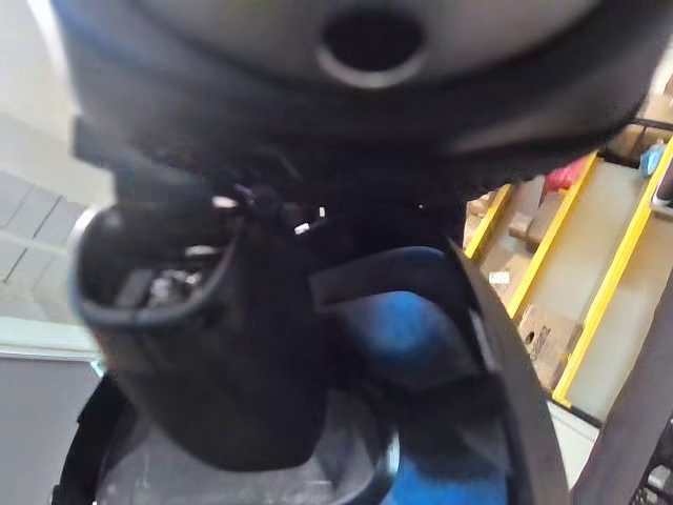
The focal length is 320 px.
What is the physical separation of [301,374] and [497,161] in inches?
2.52

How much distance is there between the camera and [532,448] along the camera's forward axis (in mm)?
67

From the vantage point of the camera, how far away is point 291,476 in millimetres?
84

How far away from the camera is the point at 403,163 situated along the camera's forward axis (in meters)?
0.06

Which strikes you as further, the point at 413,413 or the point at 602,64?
the point at 413,413

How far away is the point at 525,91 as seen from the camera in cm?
5.4

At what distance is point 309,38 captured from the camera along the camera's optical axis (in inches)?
1.78

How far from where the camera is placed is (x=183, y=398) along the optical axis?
2.52 inches

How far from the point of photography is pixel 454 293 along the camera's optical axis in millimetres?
80

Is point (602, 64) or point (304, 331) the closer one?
point (602, 64)

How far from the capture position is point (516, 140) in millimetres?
57

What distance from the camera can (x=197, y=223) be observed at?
0.201 feet

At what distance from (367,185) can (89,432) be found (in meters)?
0.14

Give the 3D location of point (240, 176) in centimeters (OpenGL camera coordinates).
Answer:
(-2.0, 1.6, -6.2)

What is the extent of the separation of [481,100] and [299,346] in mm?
63

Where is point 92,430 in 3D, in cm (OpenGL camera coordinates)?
(-9.2, -6.4, -11.6)

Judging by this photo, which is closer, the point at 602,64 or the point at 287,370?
the point at 602,64

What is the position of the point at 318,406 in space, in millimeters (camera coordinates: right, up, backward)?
(-6, -38, -82)

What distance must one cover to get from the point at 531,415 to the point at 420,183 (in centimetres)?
5.7

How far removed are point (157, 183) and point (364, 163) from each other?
4.0 cm

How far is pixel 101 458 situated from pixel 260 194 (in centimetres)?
12.6
